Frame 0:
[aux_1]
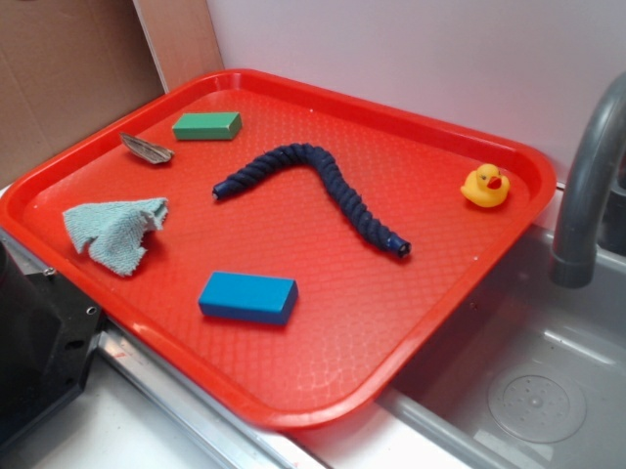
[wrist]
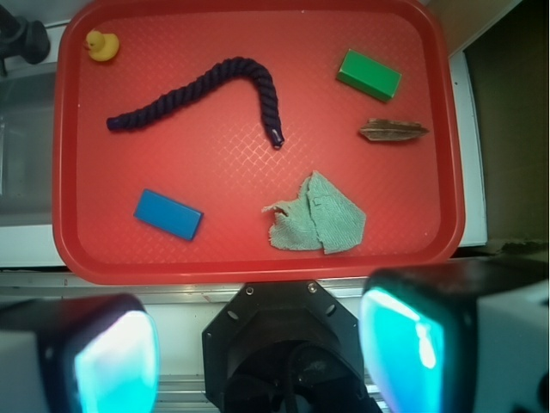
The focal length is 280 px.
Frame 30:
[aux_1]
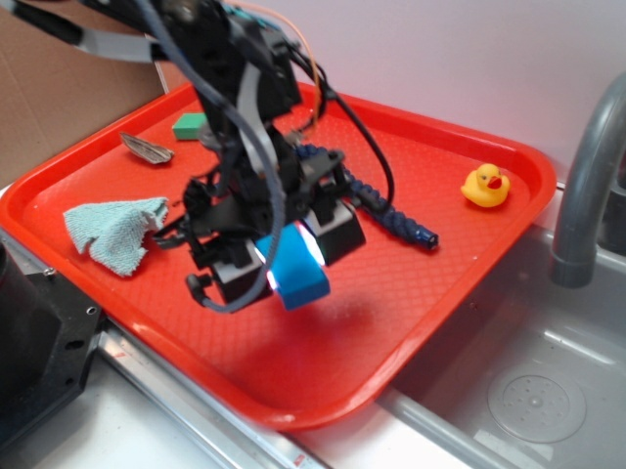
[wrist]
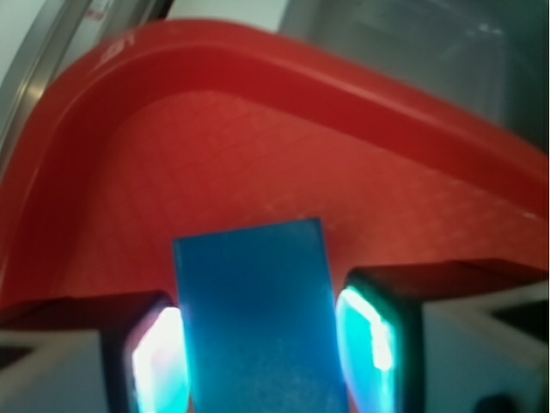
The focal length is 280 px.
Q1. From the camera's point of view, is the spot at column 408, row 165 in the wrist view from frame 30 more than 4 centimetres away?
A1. Yes.

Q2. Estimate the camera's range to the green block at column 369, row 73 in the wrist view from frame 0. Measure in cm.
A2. 28.4

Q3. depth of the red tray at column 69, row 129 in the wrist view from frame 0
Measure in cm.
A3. 27.7

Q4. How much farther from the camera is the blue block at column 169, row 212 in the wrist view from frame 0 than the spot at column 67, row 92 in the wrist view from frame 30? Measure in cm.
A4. 19.0

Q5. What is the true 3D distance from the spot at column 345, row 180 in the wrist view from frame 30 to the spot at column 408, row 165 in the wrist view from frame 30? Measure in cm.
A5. 2.6

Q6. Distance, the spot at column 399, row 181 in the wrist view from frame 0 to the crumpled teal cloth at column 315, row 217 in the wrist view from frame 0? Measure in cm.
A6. 9.7

